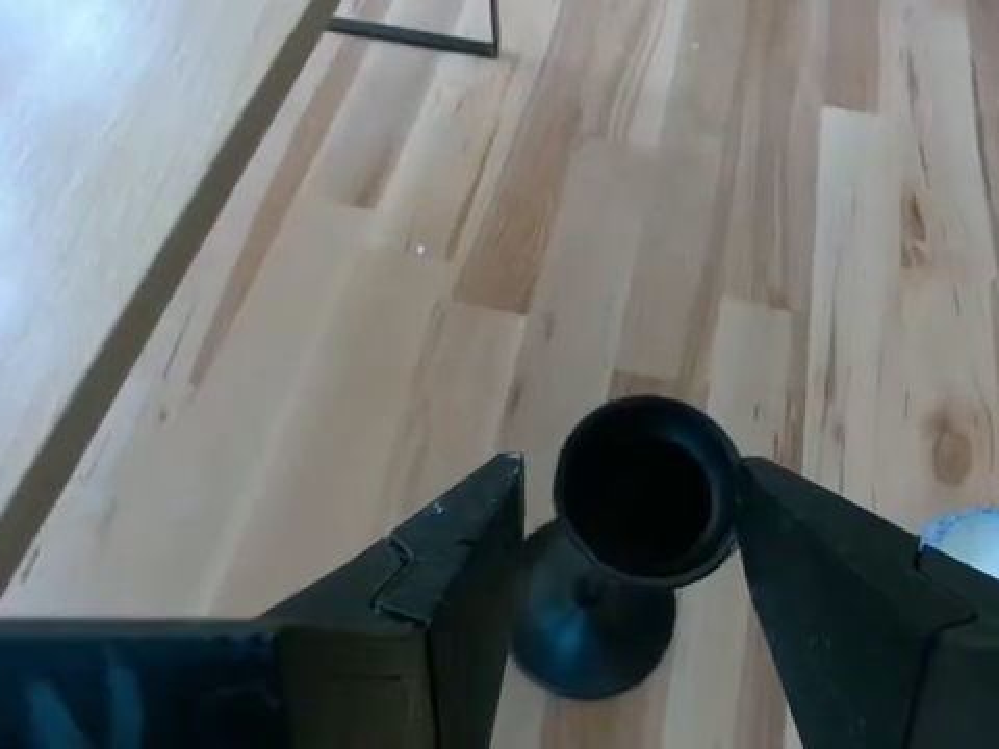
How far are the fingers' ends from the black round-cupped candle stick holder at x=637, y=537 in cm? Leave out the unit. -> 1.2
